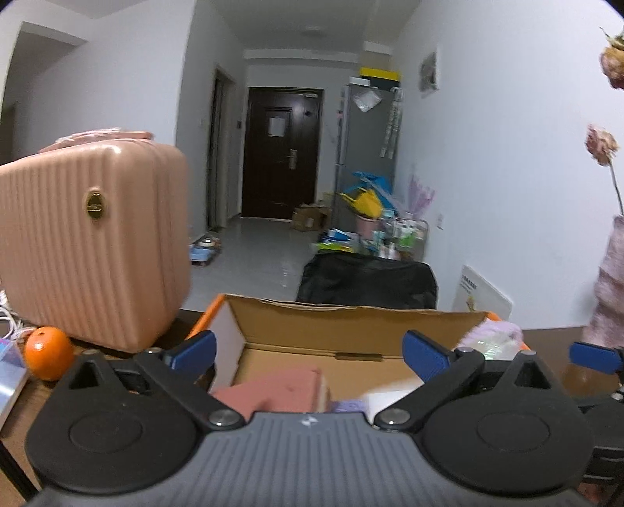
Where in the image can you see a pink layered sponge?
(280, 390)

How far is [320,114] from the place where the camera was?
161.48 inches

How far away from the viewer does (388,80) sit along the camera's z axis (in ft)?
8.01

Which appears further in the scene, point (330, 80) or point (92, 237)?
point (330, 80)

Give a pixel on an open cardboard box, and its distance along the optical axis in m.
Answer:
(351, 323), 0.323 m

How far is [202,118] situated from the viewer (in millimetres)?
2664

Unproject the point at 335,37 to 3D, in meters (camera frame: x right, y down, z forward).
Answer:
(0.328, -2.919, 2.984)

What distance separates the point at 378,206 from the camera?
7.688 ft

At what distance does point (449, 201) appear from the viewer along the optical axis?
1.49 meters

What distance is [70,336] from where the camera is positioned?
0.27 metres

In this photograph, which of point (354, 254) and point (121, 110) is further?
point (121, 110)

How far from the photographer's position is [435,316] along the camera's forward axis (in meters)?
0.32

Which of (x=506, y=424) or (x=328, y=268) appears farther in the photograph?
(x=328, y=268)

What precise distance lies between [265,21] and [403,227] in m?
3.01

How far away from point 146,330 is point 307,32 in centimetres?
400.5

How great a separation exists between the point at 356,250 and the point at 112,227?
235.4cm

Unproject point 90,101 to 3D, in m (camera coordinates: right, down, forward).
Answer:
(-2.211, -1.603, 1.966)

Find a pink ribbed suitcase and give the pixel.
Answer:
(89, 241)

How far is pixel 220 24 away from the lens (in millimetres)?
2384

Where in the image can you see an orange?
(48, 353)

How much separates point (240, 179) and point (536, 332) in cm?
455.3
